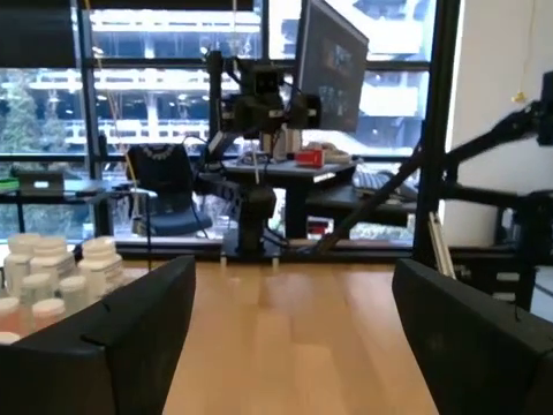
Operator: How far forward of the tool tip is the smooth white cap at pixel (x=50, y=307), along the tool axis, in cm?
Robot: Around 20.6 centimeters forward.
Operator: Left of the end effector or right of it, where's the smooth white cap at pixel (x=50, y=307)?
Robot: Left, judging by the image.
